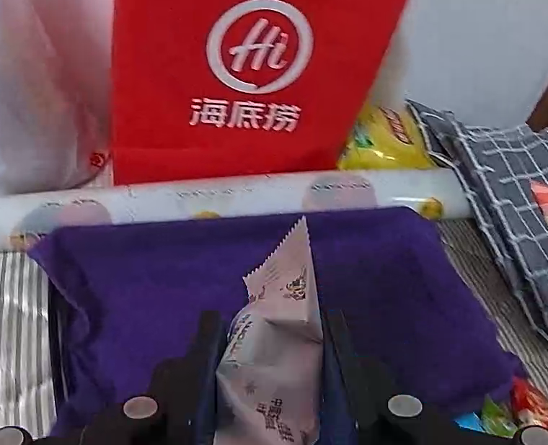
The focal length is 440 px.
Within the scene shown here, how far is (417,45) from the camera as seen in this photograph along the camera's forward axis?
0.501 metres

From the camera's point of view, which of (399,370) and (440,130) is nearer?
(399,370)

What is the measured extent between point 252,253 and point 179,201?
7.5cm

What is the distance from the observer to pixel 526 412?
0.974ft

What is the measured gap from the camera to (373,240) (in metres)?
0.416

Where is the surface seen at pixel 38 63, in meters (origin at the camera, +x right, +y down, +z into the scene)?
(-0.179, -0.120, 0.287)

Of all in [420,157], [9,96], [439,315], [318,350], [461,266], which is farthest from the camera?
[420,157]

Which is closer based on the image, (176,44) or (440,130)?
(176,44)

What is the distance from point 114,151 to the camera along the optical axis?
14.34 inches

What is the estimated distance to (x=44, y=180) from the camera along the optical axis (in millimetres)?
329

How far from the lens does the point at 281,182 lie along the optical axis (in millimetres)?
390

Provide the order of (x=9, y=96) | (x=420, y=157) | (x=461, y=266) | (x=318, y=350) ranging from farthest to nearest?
(x=420, y=157)
(x=461, y=266)
(x=9, y=96)
(x=318, y=350)

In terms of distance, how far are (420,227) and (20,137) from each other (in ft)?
1.196

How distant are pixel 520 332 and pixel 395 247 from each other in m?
0.164

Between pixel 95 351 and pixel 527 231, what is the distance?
425 mm

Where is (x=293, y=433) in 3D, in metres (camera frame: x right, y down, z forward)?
(0.005, 0.052, 0.100)

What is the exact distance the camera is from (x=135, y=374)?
0.906 ft

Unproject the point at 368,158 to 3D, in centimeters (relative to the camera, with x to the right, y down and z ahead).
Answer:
(10.1, -6.9, 46.6)

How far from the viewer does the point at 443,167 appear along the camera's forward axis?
0.495 metres

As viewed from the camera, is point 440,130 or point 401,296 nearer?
point 401,296

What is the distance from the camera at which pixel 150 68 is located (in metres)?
0.317

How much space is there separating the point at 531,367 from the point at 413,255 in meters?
0.169

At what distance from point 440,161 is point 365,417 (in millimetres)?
489
